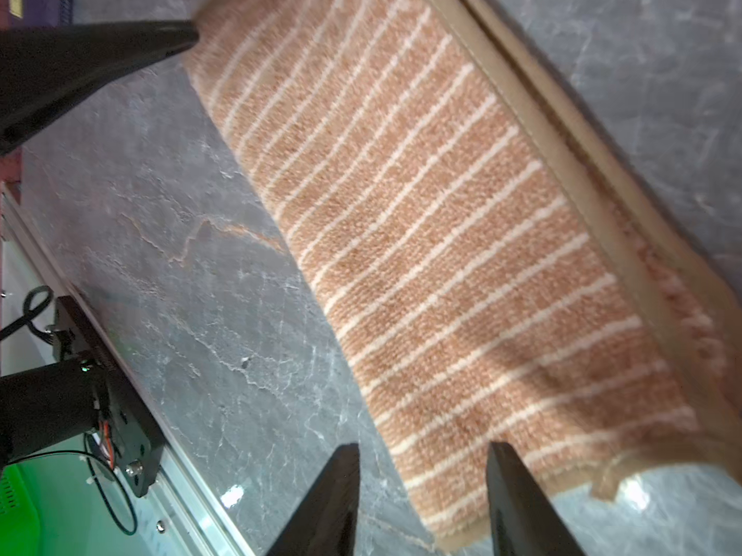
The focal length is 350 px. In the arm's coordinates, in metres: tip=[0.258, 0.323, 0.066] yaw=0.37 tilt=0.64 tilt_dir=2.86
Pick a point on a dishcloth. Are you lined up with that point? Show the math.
Dishcloth: at (530, 318)
Spot straight below the gripper: (485, 395)
Offset right in the picture ≈ 0.016 m
Offset up in the picture ≈ 0.030 m
Picture right, in the arm's axes = (cos(yaw), sin(yaw)) = (cos(0.37), sin(0.37)) = (0.932, 0.362)
Picture up, in the arm's axes = (-sin(yaw), cos(yaw)) = (-0.362, 0.932)
Move = offset right × picture right + offset up × picture up = 0.016 × (0.932, 0.362) + 0.030 × (-0.362, 0.932) = (0.004, 0.034) m
Goal = tip + move = (0.258, 0.323) + (0.004, 0.034) = (0.262, 0.357) m
Distance to move = √(0.004² + 0.034²) = 0.034 m
Lined up (within 0.02 m)? 0.034 ≥ 0.02, so no
